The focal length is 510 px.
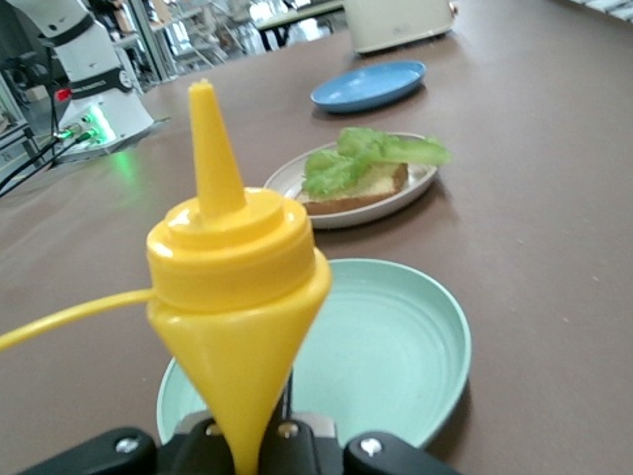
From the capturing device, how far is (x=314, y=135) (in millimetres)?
768

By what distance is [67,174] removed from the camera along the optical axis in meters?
0.97

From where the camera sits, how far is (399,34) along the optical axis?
1.12 m

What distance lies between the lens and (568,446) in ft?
0.83

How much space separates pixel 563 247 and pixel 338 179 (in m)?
0.23

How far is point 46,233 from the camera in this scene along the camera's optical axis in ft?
2.34

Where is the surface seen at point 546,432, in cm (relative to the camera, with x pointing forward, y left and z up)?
(26.3, -11.6, -9.8)

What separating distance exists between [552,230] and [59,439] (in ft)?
1.30

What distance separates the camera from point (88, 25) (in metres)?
0.97

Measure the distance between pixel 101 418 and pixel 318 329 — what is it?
0.17m

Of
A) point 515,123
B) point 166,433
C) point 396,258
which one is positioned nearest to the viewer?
point 166,433

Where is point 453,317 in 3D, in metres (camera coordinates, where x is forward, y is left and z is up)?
(0.318, -0.084, -0.049)

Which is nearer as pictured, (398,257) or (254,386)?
(254,386)

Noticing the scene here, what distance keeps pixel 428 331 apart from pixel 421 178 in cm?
19.3

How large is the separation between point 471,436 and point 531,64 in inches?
26.81

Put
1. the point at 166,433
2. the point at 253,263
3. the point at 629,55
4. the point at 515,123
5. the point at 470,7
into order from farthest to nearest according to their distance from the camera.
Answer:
1. the point at 470,7
2. the point at 629,55
3. the point at 515,123
4. the point at 166,433
5. the point at 253,263

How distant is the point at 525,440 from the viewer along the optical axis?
263mm

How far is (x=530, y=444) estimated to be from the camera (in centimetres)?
26.0

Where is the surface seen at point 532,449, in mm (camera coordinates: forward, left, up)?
(258, -107, -105)

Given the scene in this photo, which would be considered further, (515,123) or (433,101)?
(433,101)

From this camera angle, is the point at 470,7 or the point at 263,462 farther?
the point at 470,7

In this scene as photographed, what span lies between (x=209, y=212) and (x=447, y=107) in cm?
67.0

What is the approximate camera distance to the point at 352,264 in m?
0.39
